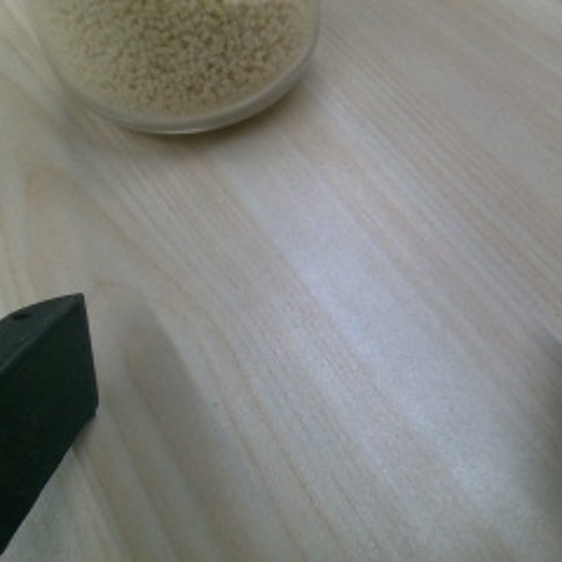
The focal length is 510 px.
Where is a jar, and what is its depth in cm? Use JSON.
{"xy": [176, 64], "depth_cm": 12.1}
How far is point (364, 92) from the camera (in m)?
0.157
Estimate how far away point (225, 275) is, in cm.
12.6
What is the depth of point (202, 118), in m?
0.133
